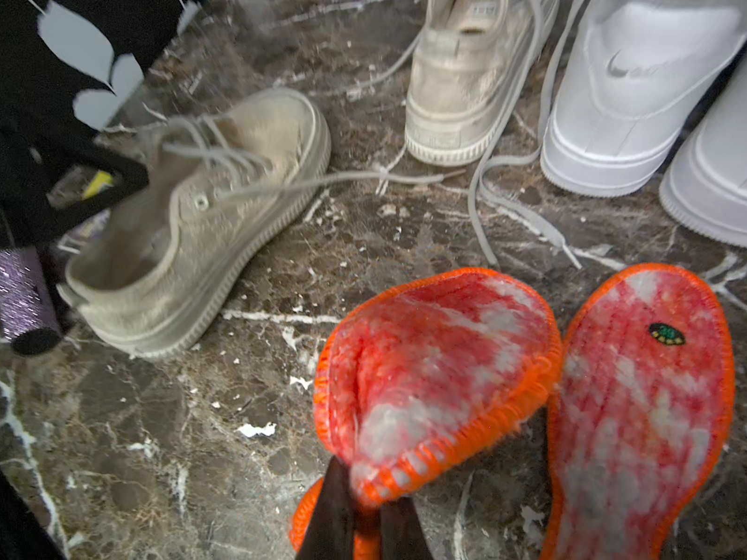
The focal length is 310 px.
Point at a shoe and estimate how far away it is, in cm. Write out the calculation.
Pixel: (207, 233)
Opposite edges: (96, 334), (297, 91)
Apparent size = √((297 - 96)² + (334 - 91)²) = 315 px
Physical size ≈ 24.8 cm
Distance from the camera = focal length · physical size / apparent size = 310 · 24.8 / 315 = 24.4 cm
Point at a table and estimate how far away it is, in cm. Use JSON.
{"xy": [158, 436], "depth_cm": 24.9}
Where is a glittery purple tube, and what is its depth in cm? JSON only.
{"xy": [20, 296], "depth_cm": 31.5}
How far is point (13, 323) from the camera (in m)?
0.301
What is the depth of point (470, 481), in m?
0.184
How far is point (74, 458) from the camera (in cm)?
26.0
